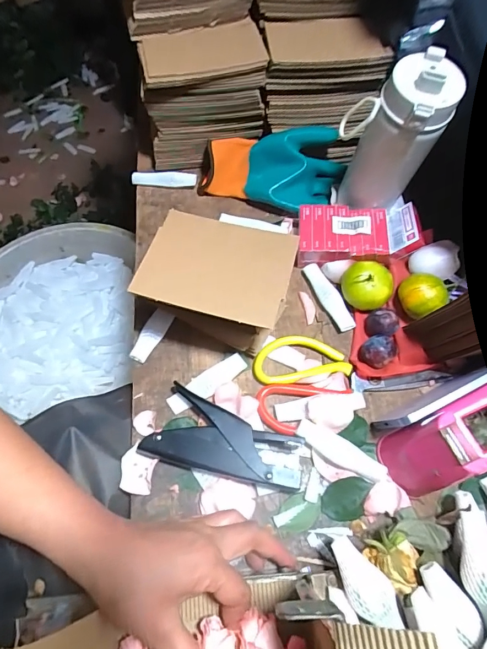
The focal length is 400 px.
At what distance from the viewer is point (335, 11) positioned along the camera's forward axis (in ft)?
1.501

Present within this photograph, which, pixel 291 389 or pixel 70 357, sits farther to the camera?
pixel 70 357

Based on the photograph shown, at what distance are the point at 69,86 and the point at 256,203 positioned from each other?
1.976 meters

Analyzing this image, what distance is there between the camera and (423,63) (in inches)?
14.26

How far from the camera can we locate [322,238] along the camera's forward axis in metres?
0.463

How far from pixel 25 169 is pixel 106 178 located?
49.4 centimetres

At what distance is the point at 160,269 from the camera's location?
385 mm

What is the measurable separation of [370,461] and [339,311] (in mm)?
163

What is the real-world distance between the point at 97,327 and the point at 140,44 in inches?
27.11

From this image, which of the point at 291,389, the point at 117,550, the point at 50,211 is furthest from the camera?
the point at 50,211

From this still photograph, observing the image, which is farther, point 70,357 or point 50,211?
point 50,211

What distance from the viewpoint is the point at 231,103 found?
1.575 feet

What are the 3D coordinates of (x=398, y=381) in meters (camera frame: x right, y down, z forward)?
(0.164, 0.060, 0.421)

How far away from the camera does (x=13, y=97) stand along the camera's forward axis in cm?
192.4

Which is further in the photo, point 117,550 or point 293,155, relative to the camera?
point 293,155

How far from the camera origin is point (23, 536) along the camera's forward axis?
267mm

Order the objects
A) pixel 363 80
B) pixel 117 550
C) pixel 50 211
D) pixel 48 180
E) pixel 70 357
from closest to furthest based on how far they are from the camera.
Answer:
pixel 117 550
pixel 363 80
pixel 70 357
pixel 50 211
pixel 48 180

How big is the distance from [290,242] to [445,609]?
325mm

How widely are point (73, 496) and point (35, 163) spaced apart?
1.890 m

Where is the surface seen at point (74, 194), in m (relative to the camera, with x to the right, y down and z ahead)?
(-0.680, -0.525, 1.603)

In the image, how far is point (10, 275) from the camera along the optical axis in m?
1.072

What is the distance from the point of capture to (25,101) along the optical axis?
6.282 ft

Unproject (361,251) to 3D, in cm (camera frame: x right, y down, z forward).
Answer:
(13.4, -8.3, 45.3)
